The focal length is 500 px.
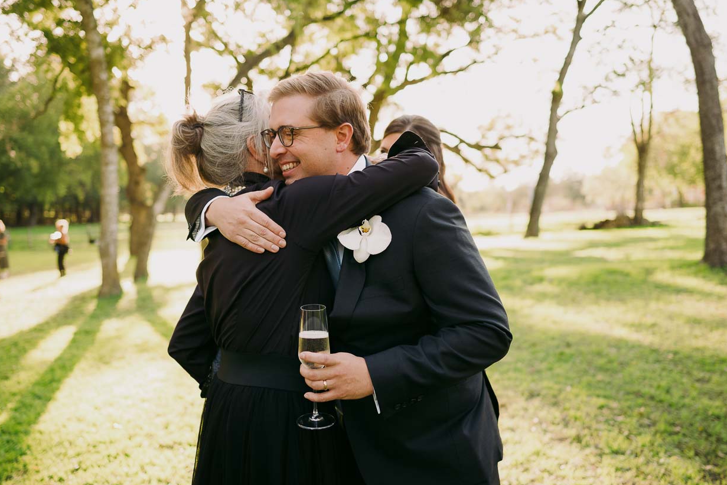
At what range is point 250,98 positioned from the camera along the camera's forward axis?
7.23 ft

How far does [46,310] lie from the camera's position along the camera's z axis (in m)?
11.9

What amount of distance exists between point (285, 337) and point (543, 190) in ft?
76.8

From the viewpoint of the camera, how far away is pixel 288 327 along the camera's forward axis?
1.86m

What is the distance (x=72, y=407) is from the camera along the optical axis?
5.97 metres

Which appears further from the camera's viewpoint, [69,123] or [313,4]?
[69,123]

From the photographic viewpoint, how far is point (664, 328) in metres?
7.97

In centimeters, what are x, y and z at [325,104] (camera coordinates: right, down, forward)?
(-15, -56, 201)

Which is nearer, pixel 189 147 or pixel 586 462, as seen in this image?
pixel 189 147

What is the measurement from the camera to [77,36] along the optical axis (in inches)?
504

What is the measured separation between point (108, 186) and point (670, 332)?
40.0 feet

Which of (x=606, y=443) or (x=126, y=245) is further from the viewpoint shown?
(x=126, y=245)

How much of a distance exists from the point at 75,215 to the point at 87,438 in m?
76.4

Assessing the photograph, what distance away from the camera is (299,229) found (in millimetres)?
1789

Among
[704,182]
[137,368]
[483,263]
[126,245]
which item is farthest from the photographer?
[126,245]

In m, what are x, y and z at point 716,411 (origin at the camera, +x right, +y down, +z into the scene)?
(3.53, 1.69, 5.04)

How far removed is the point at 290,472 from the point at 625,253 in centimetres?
1590

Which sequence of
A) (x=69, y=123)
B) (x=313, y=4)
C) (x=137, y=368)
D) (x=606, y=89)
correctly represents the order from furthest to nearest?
(x=606, y=89), (x=69, y=123), (x=313, y=4), (x=137, y=368)

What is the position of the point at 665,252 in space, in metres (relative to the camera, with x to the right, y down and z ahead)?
(8.61, 0.29, 14.33)

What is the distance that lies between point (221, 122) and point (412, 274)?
1062 millimetres

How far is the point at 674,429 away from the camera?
4.77 metres

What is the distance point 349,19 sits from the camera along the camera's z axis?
56.1 ft

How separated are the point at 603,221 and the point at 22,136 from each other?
1491 inches
